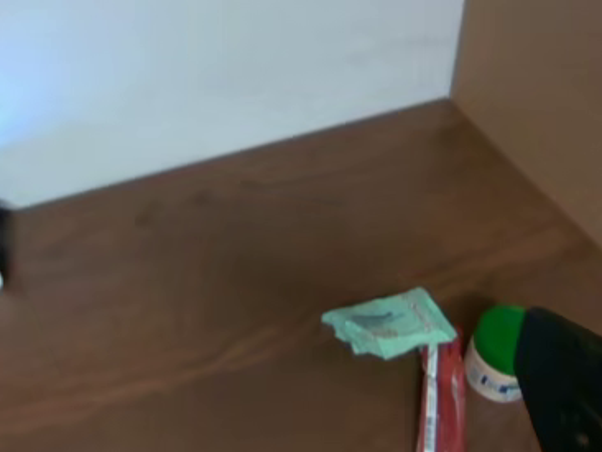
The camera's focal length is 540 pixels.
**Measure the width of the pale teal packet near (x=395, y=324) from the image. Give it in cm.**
Roughly 7.0 centimetres.

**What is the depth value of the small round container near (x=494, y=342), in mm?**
Roughly 516 millimetres.

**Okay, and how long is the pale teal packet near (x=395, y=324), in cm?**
Roughly 11.8 centimetres.

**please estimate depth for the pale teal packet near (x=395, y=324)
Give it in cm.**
Roughly 59.9 centimetres.

